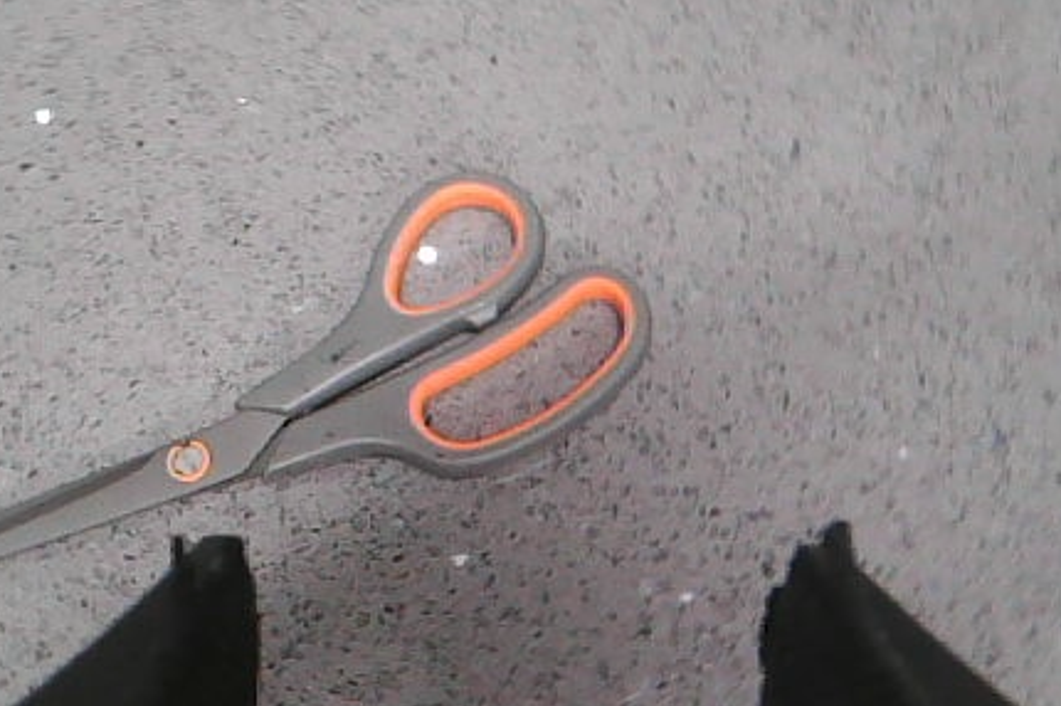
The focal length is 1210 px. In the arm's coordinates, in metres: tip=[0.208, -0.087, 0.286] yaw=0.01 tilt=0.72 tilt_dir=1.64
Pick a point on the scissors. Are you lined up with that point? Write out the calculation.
Scissors: pixel (356, 398)
Spot straight below the gripper: (528, 694)
Gap right in the picture ≈ -0.044 m
Gap up in the picture ≈ 0.068 m
Picture right, in the arm's axes = (cos(yaw), sin(yaw)) = (cos(0.01), sin(0.01)) = (1.000, 0.010)
Picture up, in the arm's axes = (-sin(yaw), cos(yaw)) = (-0.010, 1.000)
Move = gap right * picture right + gap up * picture up = -0.044 * (1.000, 0.010) + 0.068 * (-0.010, 1.000) = (-0.045, 0.068) m
New position = tip + move = (0.208, -0.087) + (-0.045, 0.068) = (0.163, -0.019) m
Distance to move = sqrt((-0.045)^2 + 0.068^2) = 0.082 m
Lined up (within 0.02 m)? 0.082 >= 0.02, so no
